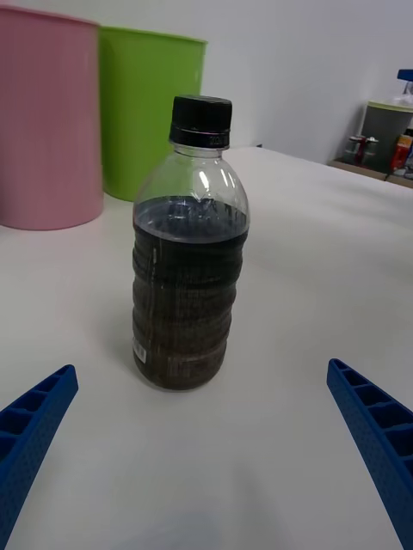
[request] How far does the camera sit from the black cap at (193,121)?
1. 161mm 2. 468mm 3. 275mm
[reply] 1
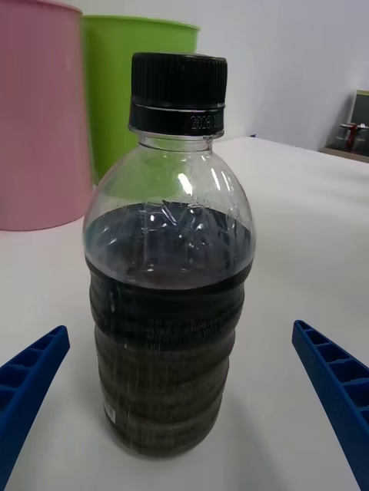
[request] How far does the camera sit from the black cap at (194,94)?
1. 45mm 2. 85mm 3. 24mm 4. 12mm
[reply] 2
